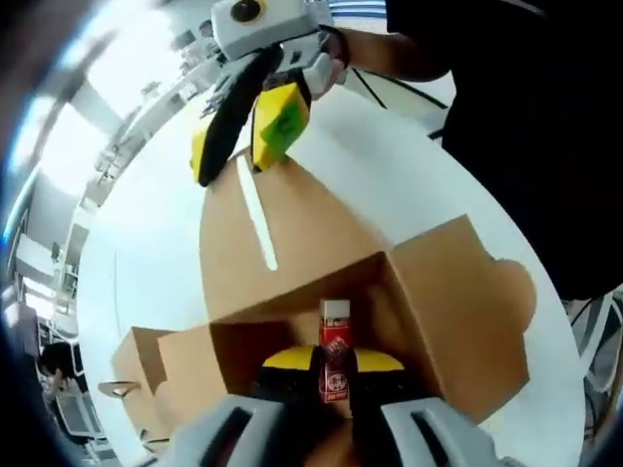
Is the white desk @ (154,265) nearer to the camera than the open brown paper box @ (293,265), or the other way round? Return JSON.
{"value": "open brown paper box"}

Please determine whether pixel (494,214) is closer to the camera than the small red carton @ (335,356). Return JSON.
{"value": false}

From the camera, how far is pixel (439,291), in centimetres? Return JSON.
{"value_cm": 7.0}

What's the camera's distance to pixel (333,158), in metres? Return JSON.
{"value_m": 0.222}

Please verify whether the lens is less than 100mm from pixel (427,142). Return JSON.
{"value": false}

